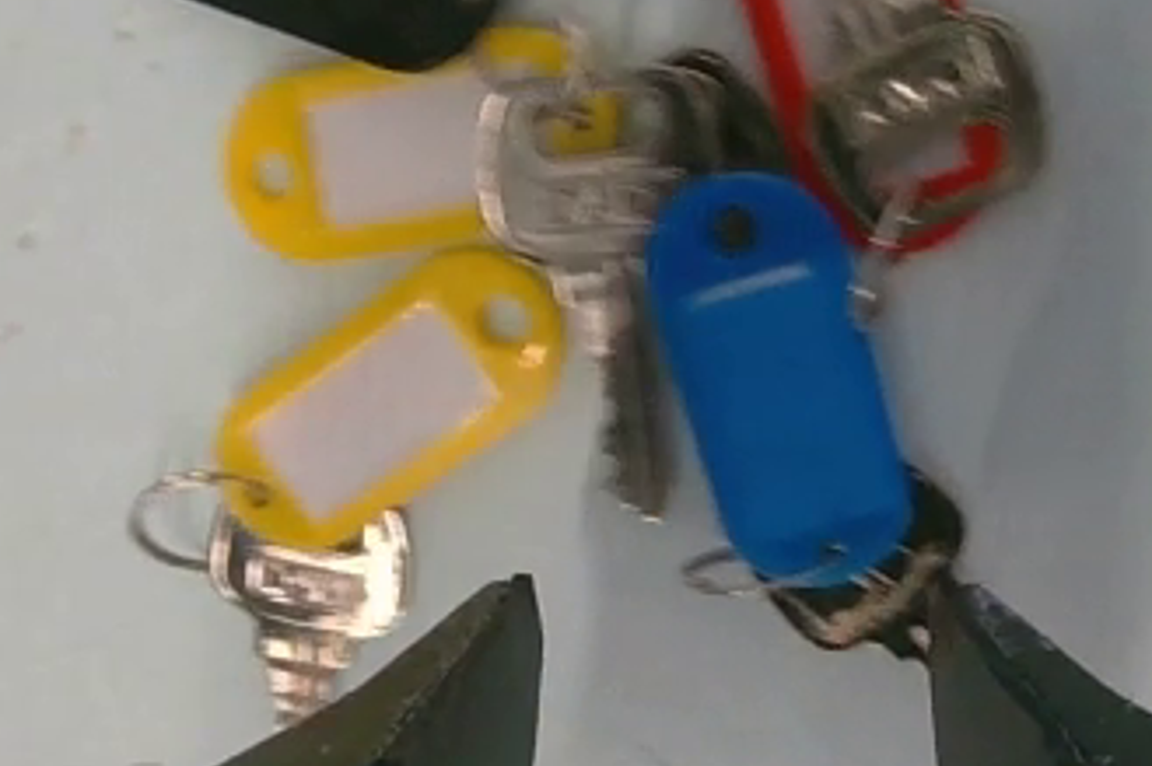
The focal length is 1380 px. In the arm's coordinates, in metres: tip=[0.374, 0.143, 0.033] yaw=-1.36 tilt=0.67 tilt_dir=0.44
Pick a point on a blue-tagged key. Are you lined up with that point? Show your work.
Blue-tagged key: at (772, 358)
Where the gripper would land if lowered straight down: (751, 577)
Error right in the image ≈ 0.003 m
Error up in the image ≈ 0.027 m
Image right, in the arm's axes = (cos(yaw), sin(yaw)) = (cos(-1.36), sin(-1.36)) = (0.209, -0.978)
Image up, in the arm's axes = (-sin(yaw), cos(yaw)) = (0.978, 0.209)
Move = error right * image right + error up * image up = 0.003 * (0.209, -0.978) + 0.027 * (0.978, 0.209) = (0.027, 0.003) m
Goal = tip + move = (0.374, 0.143) + (0.027, 0.003) = (0.401, 0.146) m
Distance to move = sqrt(0.027^2 + 0.003^2) = 0.027 m
Lined up (within 0.02 m)? 0.027 >= 0.02, so no
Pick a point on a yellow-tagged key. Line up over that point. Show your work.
Yellow-tagged key: at (453, 358)
Where the gripper would land if lowered straight down: (751, 577)
Error right in the image ≈ -0.037 m
Error up in the image ≈ 0.025 m
Image right, in the arm's axes = (cos(yaw), sin(yaw)) = (cos(-1.36), sin(-1.36)) = (0.209, -0.978)
Image up, in the arm's axes = (-sin(yaw), cos(yaw)) = (0.978, 0.209)
Move = error right * image right + error up * image up = -0.037 * (0.209, -0.978) + 0.025 * (0.978, 0.209) = (0.017, 0.041) m
Goal = tip + move = (0.374, 0.143) + (0.017, 0.041) = (0.391, 0.184) m
Distance to move = sqrt(0.017^2 + 0.041^2) = 0.044 m
Lined up already (within 0.02 m)? 0.044 >= 0.02, so no
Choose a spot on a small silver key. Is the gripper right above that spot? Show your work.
Small silver key: at (919, 64)
Where the gripper would land if lowered straight down: (751, 577)
Error right in the image ≈ 0.018 m
Error up in the image ≈ 0.059 m
Image right, in the arm's axes = (cos(yaw), sin(yaw)) = (cos(-1.36), sin(-1.36)) = (0.209, -0.978)
Image up, in the arm's axes = (-sin(yaw), cos(yaw)) = (0.978, 0.209)
Move = error right * image right + error up * image up = 0.018 * (0.209, -0.978) + 0.059 * (0.978, 0.209) = (0.061, -0.005) m
Goal = tip + move = (0.374, 0.143) + (0.061, -0.005) = (0.435, 0.138) m
Distance to move = sqrt(0.061^2 + (-0.005)^2) = 0.061 m
Lined up (within 0.02 m)? 0.061 >= 0.02, so no
